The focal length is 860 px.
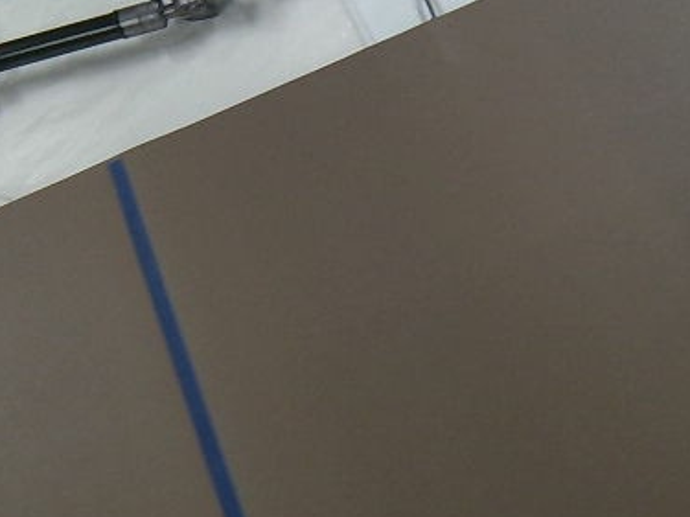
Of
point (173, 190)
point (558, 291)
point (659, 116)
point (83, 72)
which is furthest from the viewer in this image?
point (83, 72)

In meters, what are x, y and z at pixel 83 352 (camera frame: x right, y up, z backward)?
(-0.143, -0.052, -0.473)

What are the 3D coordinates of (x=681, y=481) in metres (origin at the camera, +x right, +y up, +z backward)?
(0.155, -0.103, -0.386)

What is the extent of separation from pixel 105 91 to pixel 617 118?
14.83 inches

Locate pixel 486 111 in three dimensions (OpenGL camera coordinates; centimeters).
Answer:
(8.1, 8.4, -49.0)

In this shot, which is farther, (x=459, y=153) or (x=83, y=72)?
(x=83, y=72)

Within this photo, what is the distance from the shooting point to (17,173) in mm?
633

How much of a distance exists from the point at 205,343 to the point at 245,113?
147 millimetres

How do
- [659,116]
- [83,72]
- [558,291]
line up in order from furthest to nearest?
[83,72]
[659,116]
[558,291]

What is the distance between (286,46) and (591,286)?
1.033 ft

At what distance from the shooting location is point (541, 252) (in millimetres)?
447

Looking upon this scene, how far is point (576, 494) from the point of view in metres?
0.392

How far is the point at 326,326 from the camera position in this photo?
452 mm

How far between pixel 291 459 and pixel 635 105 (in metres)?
0.268

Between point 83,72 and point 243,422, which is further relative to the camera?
point 83,72

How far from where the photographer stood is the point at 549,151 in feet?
1.549

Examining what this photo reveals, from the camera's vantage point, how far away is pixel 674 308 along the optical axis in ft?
1.381

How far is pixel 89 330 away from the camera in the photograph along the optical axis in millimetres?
478

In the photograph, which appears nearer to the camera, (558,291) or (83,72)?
(558,291)

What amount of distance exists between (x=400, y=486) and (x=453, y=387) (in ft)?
0.184

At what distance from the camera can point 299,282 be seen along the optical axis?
466mm

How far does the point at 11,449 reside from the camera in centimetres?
45.7

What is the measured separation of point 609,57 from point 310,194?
0.188 meters
